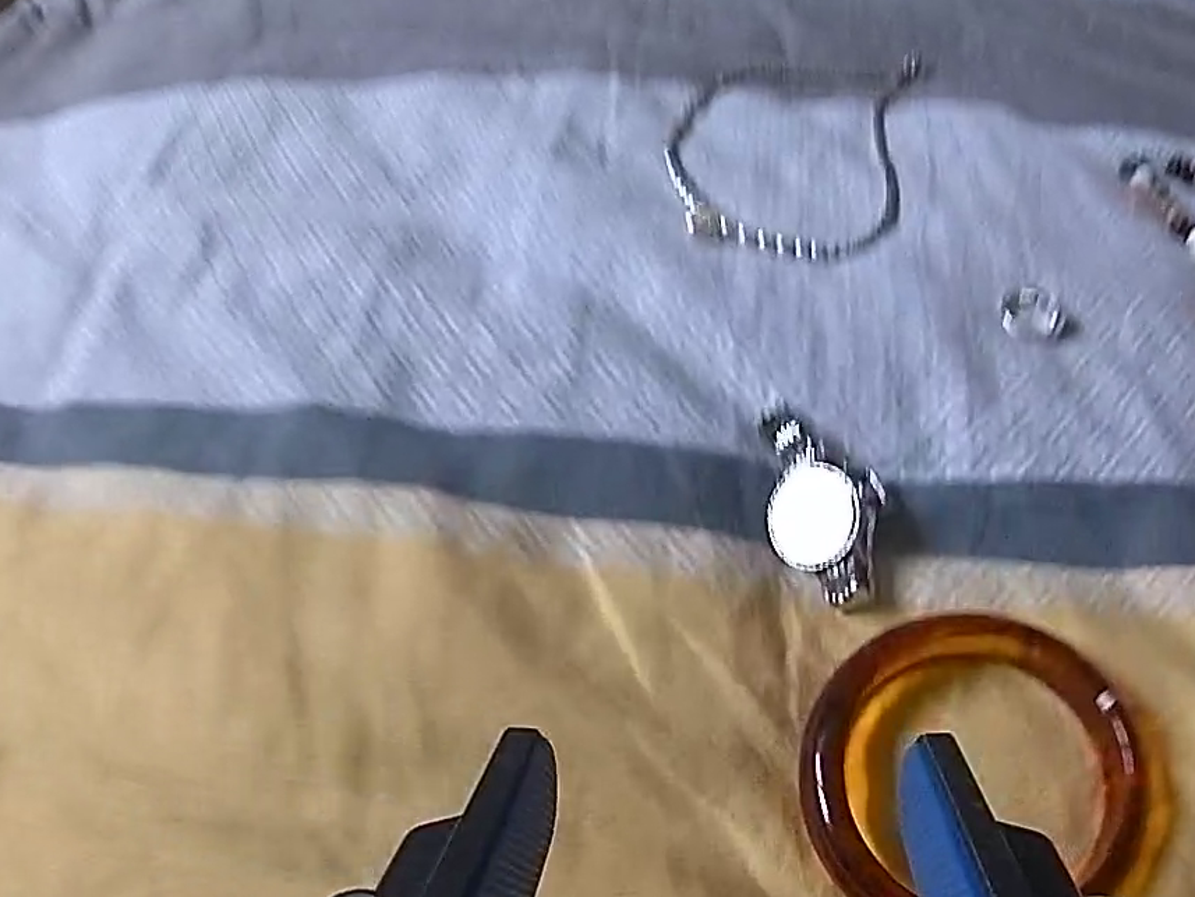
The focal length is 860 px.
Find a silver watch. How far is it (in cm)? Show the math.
Location: (828, 502)
Opposite edges: (767, 511), (884, 504)
Apparent span = √((884 - 767)² + (511 - 504)²) = 117 px
Real span ≈ 2.8 cm
Depth = focal length · real span / apparent span = 860 · 2.8 / 117 = 20.6 cm
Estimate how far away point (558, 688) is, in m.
0.173
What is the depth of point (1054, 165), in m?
0.282
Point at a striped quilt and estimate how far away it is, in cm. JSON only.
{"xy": [255, 395], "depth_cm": 20.5}
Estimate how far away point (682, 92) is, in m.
0.299
